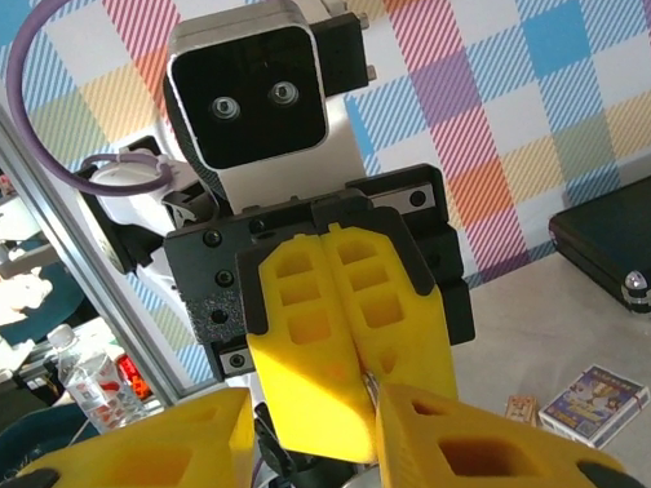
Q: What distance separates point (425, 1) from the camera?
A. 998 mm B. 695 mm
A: B. 695 mm
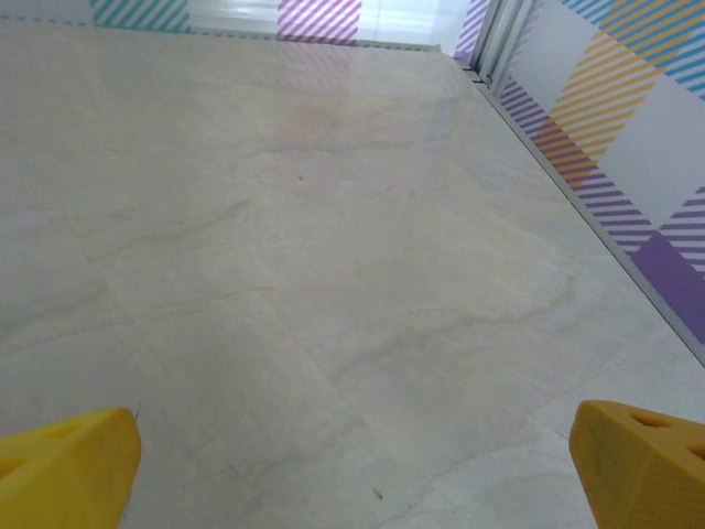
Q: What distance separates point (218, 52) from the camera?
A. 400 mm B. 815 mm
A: A. 400 mm
